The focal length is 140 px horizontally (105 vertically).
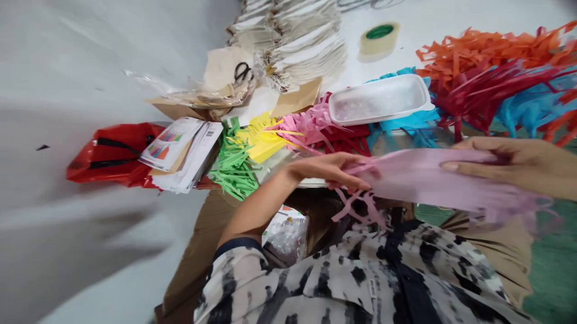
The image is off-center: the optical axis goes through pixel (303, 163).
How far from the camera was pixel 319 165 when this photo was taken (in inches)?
9.39

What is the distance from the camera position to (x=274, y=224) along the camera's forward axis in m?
0.886

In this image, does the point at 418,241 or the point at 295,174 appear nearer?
the point at 295,174

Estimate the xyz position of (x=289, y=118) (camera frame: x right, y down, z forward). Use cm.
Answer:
(-4.2, -18.0, 43.0)

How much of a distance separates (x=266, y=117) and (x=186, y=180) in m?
0.412

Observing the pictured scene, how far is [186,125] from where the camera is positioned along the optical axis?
1.791ft

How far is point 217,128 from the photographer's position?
54.0 cm

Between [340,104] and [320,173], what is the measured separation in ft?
0.934

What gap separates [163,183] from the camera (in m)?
0.540

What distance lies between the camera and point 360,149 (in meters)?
0.373

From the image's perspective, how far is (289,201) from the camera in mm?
515

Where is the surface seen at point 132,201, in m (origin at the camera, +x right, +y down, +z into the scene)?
(-0.738, 0.223, 0.610)

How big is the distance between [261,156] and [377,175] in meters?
0.311

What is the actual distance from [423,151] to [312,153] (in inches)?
9.62

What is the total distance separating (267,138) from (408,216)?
2.040 feet

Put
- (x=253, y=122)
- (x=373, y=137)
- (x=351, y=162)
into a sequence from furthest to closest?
(x=253, y=122)
(x=373, y=137)
(x=351, y=162)

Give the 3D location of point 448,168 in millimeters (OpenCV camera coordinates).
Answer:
(217, 11, 211)

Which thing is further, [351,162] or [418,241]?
[418,241]

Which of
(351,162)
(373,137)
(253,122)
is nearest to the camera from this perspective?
(351,162)

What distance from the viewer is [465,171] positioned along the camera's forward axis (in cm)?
19.5

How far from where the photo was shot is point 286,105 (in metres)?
0.522

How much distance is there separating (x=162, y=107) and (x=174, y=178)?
43.1 centimetres

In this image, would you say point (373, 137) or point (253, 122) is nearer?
point (373, 137)
